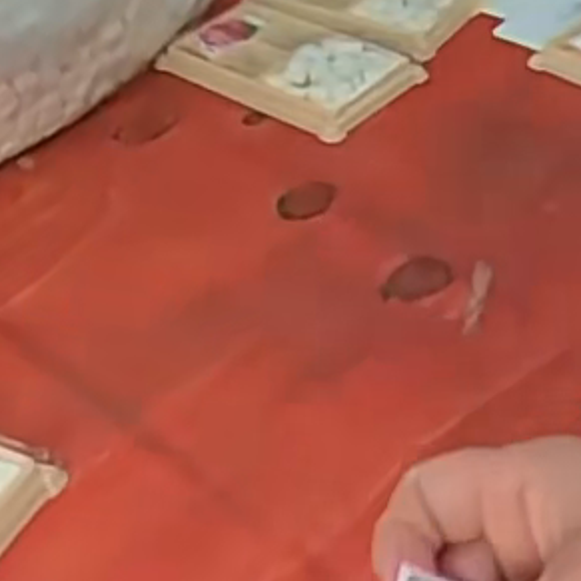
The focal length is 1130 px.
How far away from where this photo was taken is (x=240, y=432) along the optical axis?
433mm

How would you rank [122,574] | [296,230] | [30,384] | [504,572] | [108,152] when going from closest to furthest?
[504,572] → [122,574] → [30,384] → [296,230] → [108,152]

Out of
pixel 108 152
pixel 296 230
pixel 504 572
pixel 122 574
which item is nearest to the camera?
pixel 504 572

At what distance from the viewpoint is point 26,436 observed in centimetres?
44.4

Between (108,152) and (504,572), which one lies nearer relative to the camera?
(504,572)

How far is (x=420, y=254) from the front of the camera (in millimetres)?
493

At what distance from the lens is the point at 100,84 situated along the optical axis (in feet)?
1.950

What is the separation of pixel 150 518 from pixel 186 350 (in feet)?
0.255

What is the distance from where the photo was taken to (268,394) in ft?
1.459

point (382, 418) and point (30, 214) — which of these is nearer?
point (382, 418)

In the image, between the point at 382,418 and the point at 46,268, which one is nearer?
the point at 382,418

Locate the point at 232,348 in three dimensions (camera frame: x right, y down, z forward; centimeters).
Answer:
(-2.3, 2.3, 46.5)

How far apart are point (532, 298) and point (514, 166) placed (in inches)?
3.64

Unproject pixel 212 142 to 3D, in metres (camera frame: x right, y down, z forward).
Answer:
(-0.040, -0.076, 0.578)

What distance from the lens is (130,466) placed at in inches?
16.99

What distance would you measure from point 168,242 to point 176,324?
5.3 centimetres

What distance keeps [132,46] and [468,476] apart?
36.5cm

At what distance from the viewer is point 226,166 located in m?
0.562

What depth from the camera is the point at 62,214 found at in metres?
0.542

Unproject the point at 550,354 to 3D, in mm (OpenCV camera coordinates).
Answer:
(103, 25, 446)

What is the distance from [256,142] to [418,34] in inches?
4.81

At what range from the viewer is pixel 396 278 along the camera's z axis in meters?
0.484

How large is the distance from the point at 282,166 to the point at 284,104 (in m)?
0.046
